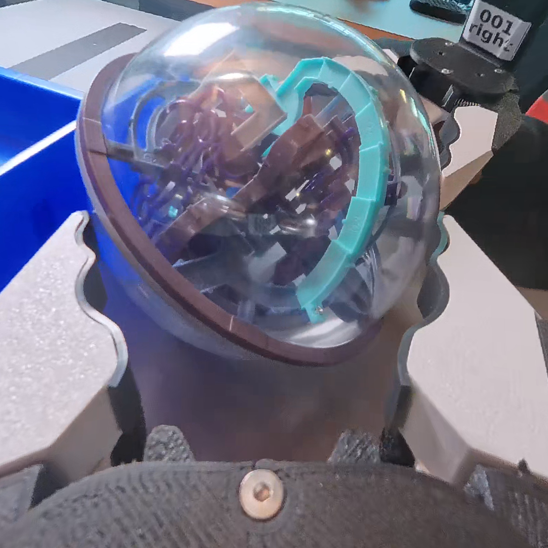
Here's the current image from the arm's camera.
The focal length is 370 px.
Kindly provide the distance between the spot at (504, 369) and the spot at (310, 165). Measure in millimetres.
Approximately 79 millimetres.

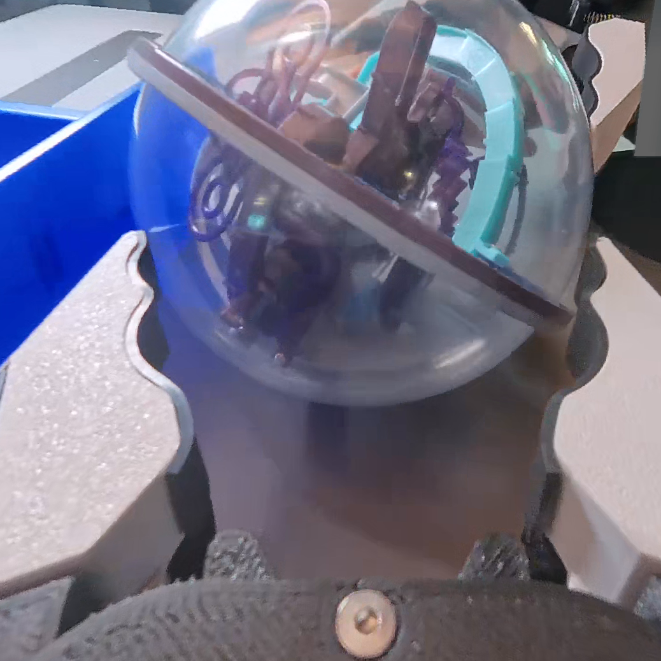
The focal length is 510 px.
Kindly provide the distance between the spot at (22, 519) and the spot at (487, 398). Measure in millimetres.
Approximately 182 millimetres.

